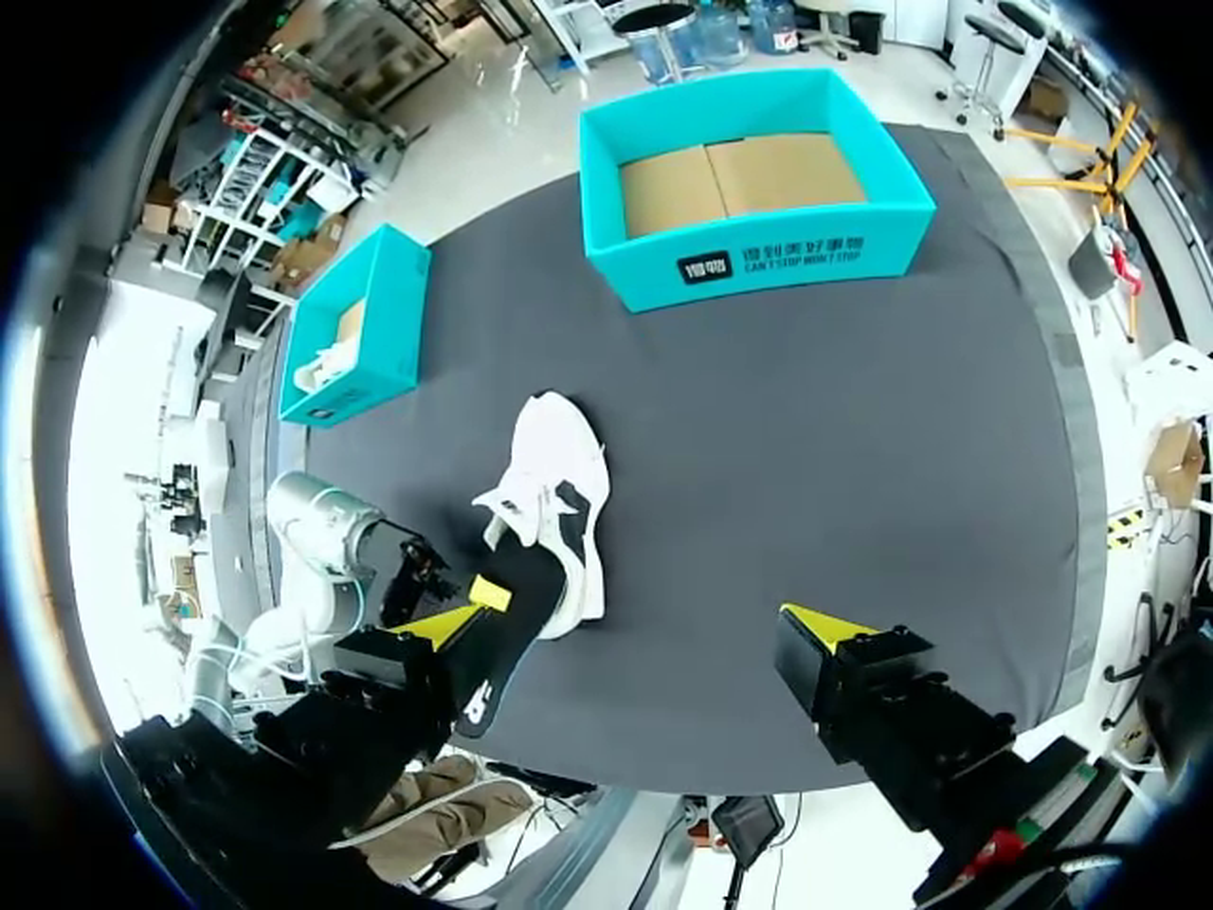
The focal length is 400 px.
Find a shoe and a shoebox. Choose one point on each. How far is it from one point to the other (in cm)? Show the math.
Shoe: pixel (550, 497), depth ≈ 42.1 cm
Shoebox: pixel (743, 181), depth ≈ 44.9 cm
Offset in the image plane ≈ 50.6 cm
Depth offset = 44.9 − 42.1 = 2.8 cm
Straight-line distance = √(offset in the image plane² + depth offset²) = √(50.6² + 2.8²) = 50.7 cm
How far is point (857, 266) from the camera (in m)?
0.372
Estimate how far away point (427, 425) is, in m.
0.592
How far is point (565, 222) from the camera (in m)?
0.539
